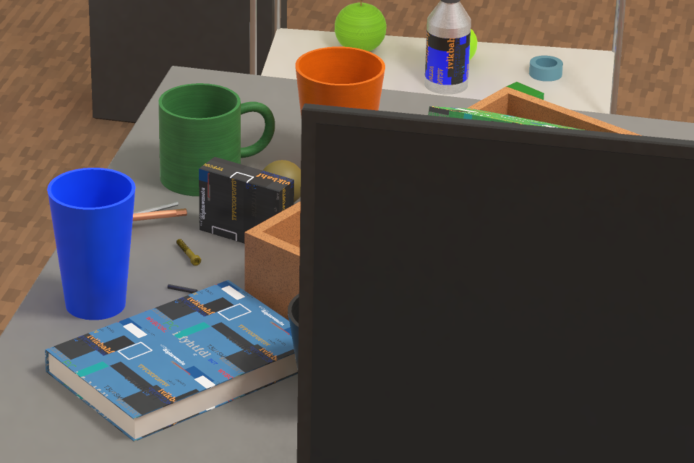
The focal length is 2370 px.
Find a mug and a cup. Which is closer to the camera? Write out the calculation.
Mug: pixel (203, 132), depth ≈ 220.2 cm
Cup: pixel (92, 239), depth ≈ 198.9 cm
Compare the depths: 198.9 < 220.2
Closer: cup
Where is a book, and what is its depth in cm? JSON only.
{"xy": [176, 359], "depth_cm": 194.4}
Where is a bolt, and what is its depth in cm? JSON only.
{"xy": [189, 252], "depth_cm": 212.8}
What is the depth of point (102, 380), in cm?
191.5
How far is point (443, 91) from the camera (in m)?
3.395
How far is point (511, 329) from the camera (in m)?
1.474
